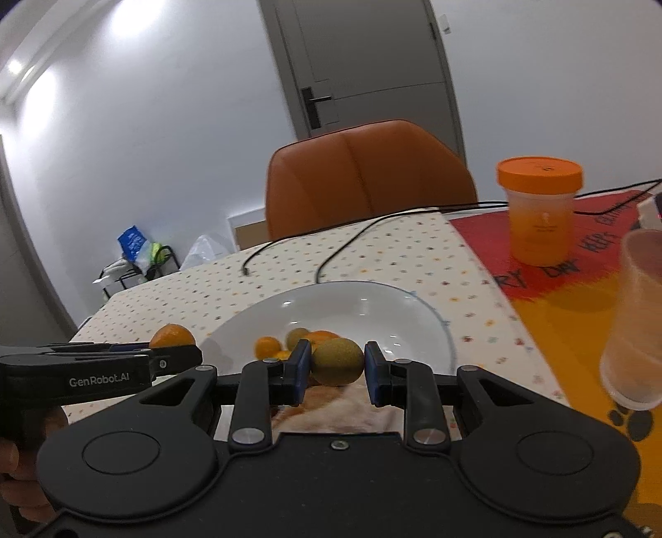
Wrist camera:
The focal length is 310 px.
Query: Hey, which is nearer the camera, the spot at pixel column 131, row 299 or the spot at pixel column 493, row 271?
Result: the spot at pixel column 493, row 271
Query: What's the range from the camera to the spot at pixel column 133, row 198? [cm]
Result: 166 centimetres
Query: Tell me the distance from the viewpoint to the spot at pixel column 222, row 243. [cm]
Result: 180 centimetres
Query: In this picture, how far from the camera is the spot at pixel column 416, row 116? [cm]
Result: 146 centimetres
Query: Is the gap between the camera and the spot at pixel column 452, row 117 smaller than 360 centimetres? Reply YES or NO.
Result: YES
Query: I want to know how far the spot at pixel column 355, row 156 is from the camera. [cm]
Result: 66 centimetres
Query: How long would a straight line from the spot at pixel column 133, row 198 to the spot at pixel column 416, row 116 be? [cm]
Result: 180 centimetres
